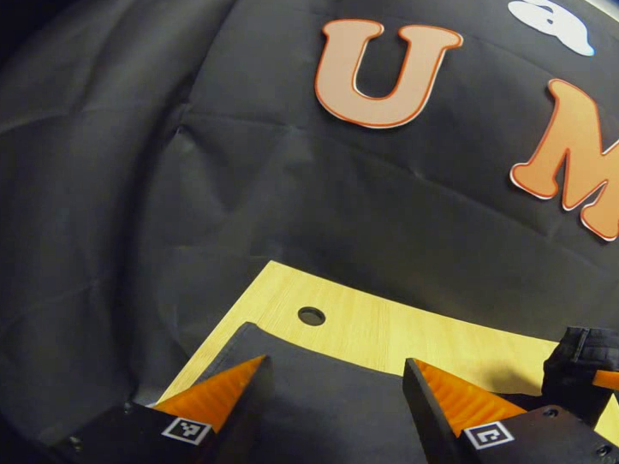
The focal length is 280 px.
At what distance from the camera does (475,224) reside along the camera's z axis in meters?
0.514

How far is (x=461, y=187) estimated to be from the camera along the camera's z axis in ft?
1.617

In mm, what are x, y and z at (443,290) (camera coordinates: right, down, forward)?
(332, 163, 607)

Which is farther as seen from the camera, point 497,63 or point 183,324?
point 183,324

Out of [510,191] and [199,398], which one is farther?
[510,191]

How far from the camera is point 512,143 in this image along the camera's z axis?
0.409 metres

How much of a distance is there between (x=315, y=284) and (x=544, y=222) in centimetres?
56.5

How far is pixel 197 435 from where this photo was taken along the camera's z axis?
61 millimetres

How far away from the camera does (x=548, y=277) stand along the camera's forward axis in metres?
0.486

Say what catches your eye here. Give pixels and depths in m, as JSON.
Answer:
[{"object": "dark denim jeans", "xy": [326, 426], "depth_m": 0.282}]

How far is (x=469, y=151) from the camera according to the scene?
456 mm

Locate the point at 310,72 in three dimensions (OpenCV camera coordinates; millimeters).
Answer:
(-10, -385, 491)

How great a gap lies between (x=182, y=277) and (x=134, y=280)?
0.148m

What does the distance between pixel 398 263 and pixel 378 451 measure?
46.8 cm

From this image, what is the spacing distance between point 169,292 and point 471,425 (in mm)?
824

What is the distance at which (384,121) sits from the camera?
0.498 meters

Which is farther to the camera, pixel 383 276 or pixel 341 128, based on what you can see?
pixel 383 276

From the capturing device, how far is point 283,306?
537 millimetres
